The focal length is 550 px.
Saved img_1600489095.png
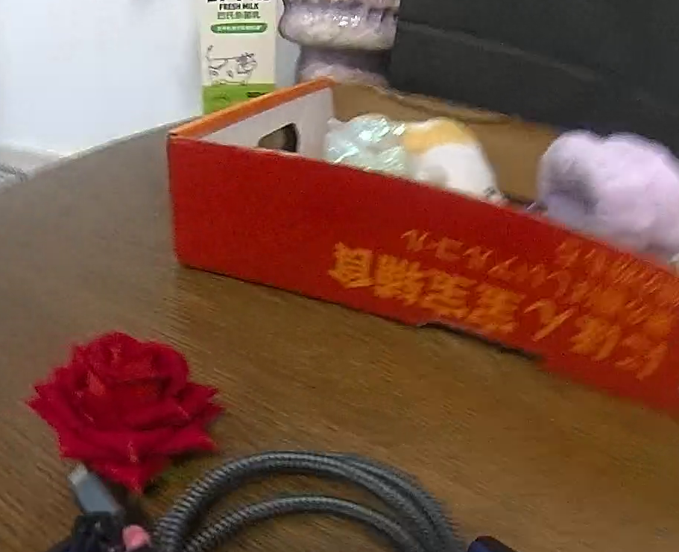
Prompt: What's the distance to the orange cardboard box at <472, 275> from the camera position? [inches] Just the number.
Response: 9.0

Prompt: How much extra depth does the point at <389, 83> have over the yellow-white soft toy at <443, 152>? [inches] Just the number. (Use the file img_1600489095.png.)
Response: 5.0

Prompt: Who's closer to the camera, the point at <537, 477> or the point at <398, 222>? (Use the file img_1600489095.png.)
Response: point at <537, 477>

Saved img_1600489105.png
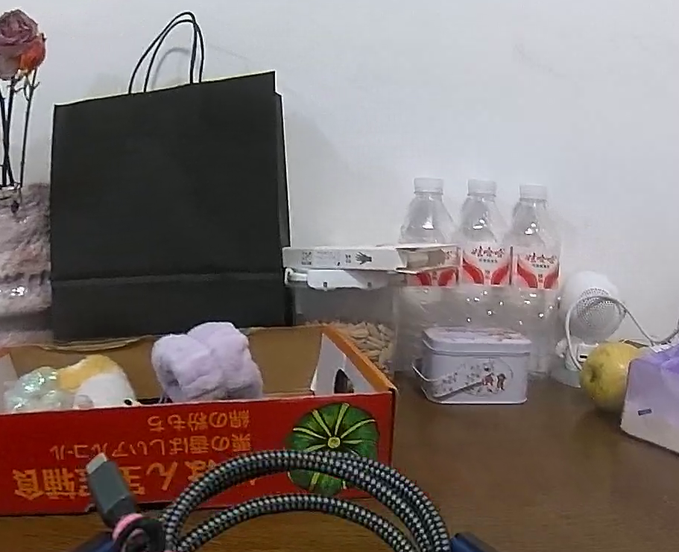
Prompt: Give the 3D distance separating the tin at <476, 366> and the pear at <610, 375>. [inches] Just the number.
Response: 5.2

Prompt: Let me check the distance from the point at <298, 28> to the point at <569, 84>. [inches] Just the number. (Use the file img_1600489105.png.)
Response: 13.1

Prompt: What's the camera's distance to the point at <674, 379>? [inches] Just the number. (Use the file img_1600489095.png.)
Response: 8.4

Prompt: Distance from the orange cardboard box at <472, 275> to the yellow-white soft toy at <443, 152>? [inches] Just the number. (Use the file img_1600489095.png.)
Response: 5.8

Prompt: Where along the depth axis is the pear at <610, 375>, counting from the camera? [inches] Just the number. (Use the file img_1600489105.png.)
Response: 18.5

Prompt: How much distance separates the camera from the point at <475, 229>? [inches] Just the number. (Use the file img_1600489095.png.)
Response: 8.6

